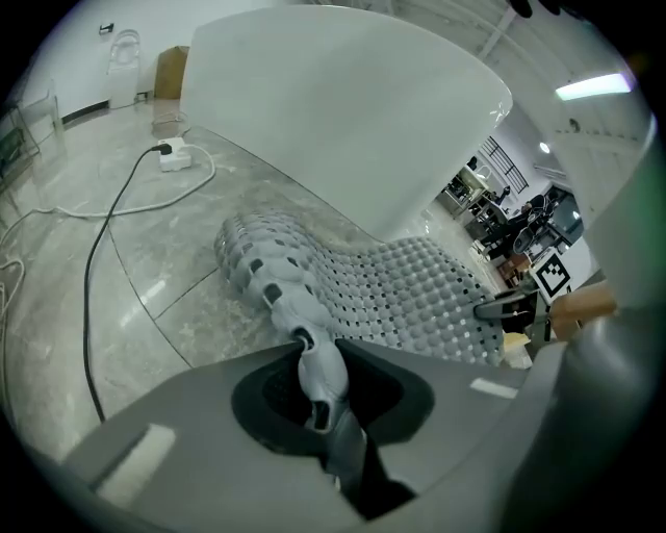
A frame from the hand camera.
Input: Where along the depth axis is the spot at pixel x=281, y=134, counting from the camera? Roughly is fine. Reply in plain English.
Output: That's 421 mm.
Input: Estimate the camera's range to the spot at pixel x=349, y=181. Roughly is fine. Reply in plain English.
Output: The depth is 432 mm.
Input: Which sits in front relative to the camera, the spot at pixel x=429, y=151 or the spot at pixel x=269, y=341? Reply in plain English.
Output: The spot at pixel x=269, y=341, I think.
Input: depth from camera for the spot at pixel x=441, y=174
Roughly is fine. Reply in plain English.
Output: It's about 316 mm away.
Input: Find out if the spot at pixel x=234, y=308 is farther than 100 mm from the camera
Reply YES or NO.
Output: YES.
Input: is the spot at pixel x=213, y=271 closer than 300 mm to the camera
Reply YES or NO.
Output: YES.
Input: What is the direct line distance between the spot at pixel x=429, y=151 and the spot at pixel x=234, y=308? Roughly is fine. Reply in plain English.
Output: 519 mm
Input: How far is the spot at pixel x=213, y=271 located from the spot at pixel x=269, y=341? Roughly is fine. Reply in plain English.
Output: About 146 mm, straight-line.
